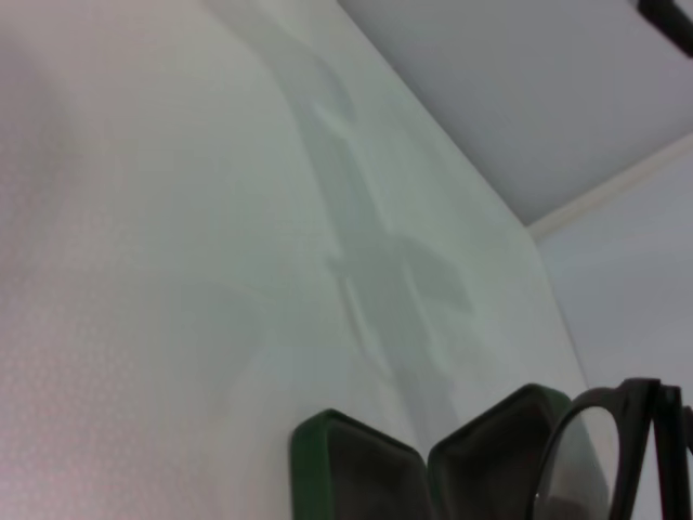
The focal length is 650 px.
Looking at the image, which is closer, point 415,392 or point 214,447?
point 214,447

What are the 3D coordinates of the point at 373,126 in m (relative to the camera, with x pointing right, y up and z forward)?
(0.014, 0.098, 0.471)

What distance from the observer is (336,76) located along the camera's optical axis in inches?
18.15

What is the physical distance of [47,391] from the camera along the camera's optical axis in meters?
0.156

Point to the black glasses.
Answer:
(613, 456)

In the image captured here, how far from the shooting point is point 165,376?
0.188 metres

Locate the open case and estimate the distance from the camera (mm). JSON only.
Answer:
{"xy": [314, 449], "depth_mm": 216}

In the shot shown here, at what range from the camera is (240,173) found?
0.922 feet

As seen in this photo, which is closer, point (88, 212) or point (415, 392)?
point (88, 212)

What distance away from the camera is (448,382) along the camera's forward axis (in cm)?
34.9

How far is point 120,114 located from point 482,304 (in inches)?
11.86

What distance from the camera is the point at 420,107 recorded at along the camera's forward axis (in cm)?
60.7

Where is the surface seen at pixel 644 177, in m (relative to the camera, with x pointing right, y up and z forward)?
(0.281, 0.082, 0.639)

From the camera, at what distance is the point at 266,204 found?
0.940 ft

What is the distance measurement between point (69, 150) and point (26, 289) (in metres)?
0.056

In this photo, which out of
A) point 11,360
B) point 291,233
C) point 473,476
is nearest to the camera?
point 11,360

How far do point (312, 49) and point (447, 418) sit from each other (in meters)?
0.264

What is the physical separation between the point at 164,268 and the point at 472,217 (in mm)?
392

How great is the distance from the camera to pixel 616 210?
0.644 metres
